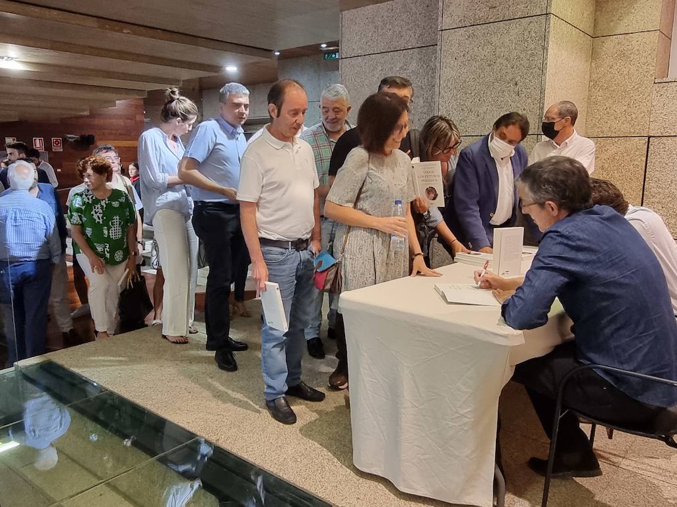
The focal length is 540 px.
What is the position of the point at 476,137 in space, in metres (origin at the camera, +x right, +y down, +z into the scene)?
(0.92, -0.78, 3.68)

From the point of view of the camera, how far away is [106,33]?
4027 mm

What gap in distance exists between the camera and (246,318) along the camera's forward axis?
13.2 feet

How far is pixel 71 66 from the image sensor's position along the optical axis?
15.8 feet

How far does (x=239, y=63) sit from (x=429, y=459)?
527cm

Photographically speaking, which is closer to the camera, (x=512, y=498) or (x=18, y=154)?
(x=512, y=498)

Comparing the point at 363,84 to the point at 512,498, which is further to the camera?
the point at 363,84

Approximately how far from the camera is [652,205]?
406 cm

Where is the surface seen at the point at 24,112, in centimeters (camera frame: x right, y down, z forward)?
(-280, -126, 457)

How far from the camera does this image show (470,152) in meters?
3.01

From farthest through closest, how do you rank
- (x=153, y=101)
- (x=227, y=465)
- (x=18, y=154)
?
1. (x=153, y=101)
2. (x=18, y=154)
3. (x=227, y=465)

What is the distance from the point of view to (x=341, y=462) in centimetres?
212

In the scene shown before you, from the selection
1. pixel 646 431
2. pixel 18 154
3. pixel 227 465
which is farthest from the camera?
pixel 18 154

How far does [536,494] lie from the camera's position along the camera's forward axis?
1.97 metres

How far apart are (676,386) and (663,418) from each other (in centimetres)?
12

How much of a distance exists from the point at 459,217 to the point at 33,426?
8.04 ft

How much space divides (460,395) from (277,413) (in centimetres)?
104

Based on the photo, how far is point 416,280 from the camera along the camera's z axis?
218cm

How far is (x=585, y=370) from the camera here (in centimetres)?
173

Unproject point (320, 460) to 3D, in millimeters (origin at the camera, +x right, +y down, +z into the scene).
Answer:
(-74, 825, 2138)

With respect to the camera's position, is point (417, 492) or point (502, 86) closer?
point (417, 492)

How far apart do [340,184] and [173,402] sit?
1419 millimetres

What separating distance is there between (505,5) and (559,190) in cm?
221
